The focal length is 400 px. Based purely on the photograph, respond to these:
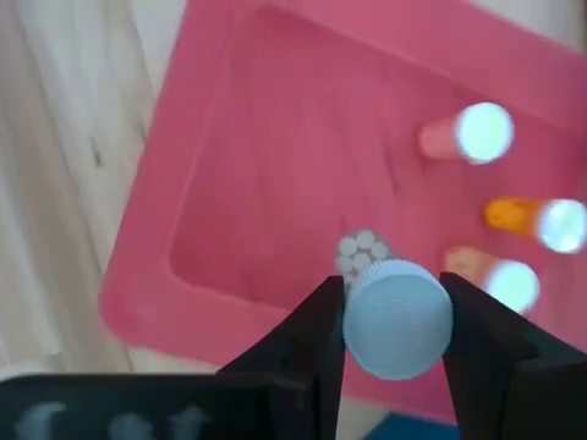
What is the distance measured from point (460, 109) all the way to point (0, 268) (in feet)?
0.939

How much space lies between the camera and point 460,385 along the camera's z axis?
66mm

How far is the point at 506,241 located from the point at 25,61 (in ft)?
1.006

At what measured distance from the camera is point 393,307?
0.292ft

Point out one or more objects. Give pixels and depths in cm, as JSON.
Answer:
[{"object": "pink tray", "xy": [252, 171], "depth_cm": 24.0}, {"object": "white-capped bottle", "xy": [396, 320], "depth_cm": 8.9}]

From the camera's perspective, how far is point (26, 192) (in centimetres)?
23.1

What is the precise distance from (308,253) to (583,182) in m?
0.196

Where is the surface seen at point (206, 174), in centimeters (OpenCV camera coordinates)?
(-5.0, -2.7, 23.8)

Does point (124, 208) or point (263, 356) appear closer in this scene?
point (263, 356)

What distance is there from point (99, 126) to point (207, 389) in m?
0.228

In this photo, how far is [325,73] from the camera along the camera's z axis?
0.237m

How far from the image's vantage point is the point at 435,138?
21.5cm

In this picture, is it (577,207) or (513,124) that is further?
(513,124)

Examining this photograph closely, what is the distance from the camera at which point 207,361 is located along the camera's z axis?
17.8 centimetres

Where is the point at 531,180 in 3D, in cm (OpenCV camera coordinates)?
(16.3, -2.7, 25.5)

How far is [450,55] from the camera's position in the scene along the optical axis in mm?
227

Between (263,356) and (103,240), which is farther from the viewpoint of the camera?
(103,240)

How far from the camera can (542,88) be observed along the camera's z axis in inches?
8.71
